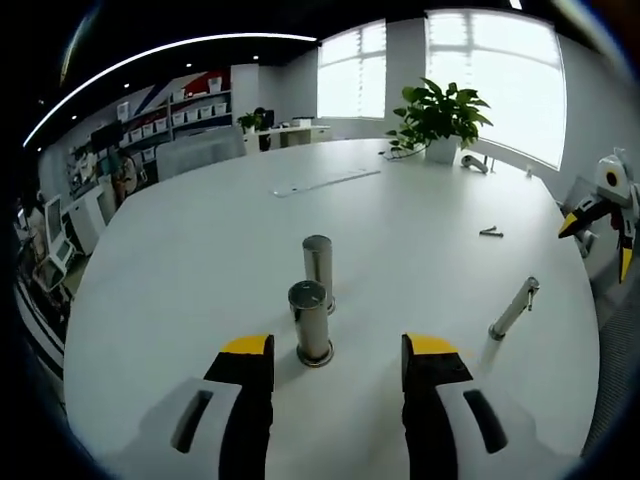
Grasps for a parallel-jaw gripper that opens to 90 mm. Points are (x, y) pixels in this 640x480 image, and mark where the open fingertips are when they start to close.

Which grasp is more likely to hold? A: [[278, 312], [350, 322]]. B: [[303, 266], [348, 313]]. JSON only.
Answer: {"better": "A", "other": "slips"}

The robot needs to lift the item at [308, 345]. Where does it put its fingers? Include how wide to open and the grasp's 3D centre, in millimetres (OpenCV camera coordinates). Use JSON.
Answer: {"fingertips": [[276, 330], [345, 322]], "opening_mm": 41, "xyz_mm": [-14, 49, 118]}

